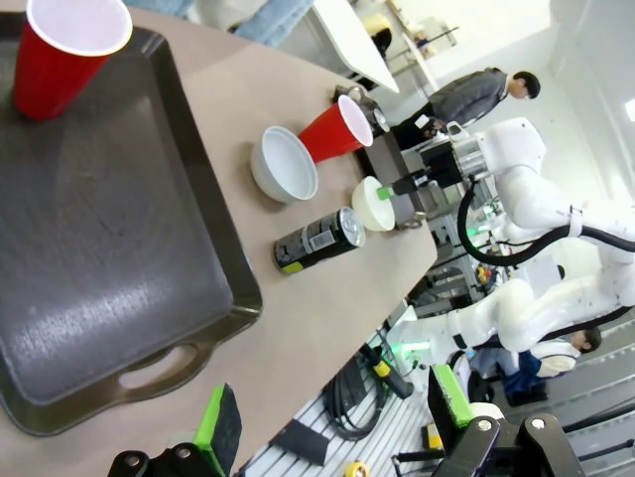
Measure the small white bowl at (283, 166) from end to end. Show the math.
Physical size ≈ 10.8 cm
Edge pixels: (261, 139), (306, 199)
Size in pixels = sqrt((306 - 261)^2 + (199 - 139)^2) = 75 px
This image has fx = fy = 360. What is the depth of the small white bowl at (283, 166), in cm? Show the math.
Depth = focal length * physical size / size in pixels = 360 * 10.8 / 75 = 51.8 cm
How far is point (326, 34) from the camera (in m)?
0.970
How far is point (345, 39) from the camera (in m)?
1.059
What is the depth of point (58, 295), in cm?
24.3
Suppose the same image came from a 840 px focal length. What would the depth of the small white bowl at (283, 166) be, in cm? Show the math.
Depth = focal length * physical size / size in pixels = 840 * 10.8 / 75 = 121.0 cm
